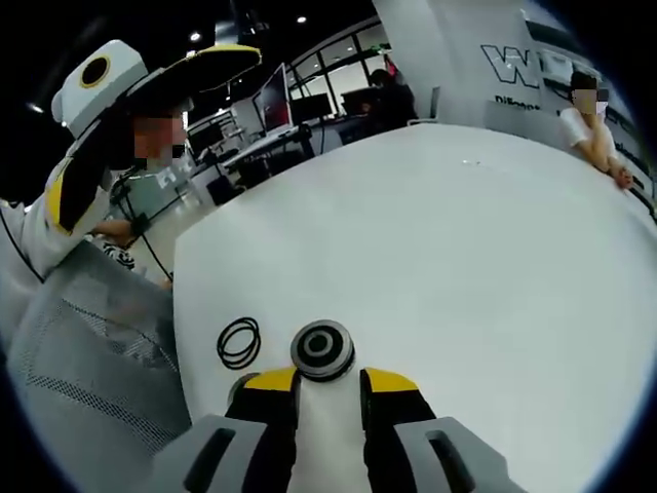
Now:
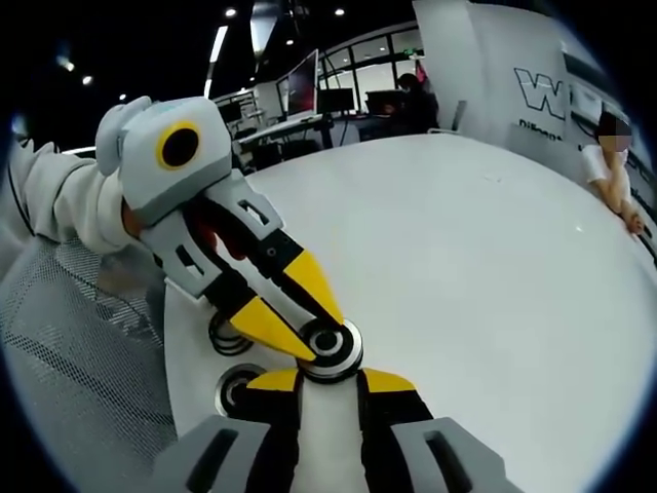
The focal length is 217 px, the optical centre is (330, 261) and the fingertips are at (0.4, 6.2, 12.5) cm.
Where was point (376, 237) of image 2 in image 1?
[362, 239]
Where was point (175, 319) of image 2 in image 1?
[184, 342]
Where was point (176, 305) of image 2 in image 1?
[184, 329]
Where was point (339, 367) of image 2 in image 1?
[332, 366]
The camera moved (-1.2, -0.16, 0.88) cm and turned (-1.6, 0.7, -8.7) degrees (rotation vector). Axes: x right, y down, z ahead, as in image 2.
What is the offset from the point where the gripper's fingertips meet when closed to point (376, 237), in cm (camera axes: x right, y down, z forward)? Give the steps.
Same point in image 1: (362, 239)
Lens distortion: small
With the camera's turn undone = (362, 239) rotated by (1.6, -0.7, 8.7) degrees = (363, 238)
Parallax in x = 363 - 376 = -13 px
Pixels from centre = 363 - 330 = 33 px
Depth = (focal length · move right - pixels from centre · move ahead) / parallax = (217 · (-1.2) - 33 · 0.88) / (-13) = (-260.4 - 29.04) / (-13) = -289.44 / (-13) = 22.3 cm
Right of the camera = (x - centre x) · depth / focal length = (376 - 330) · 22.3 / 217 = 4.7 cm
Down from the camera = (y - centre y) · depth / focal length = (237 - 261) · 22.3 / 217 = -2.5 cm
Offset = (right, down, depth) - fingertips = (4.7, -2.5, 22.3) - (0.4, 6.2, 12.5) = (4.3, -8.7, 9.8) cm
Between the fingers? no
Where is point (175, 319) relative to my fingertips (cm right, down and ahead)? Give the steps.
Same point in image 1: (184, 342)
Lens distortion: too large to triangulate
Depth by eye ≈ 17.1 cm
Right of the camera ≈ -15.6 cm
Down from the camera ≈ 5.9 cm
Offset = (right, down, depth) - fingertips = (-15.6, 5.9, 17.1) - (0.4, 6.2, 12.5) = (-16.0, -0.3, 4.6) cm
Between the fingers? no
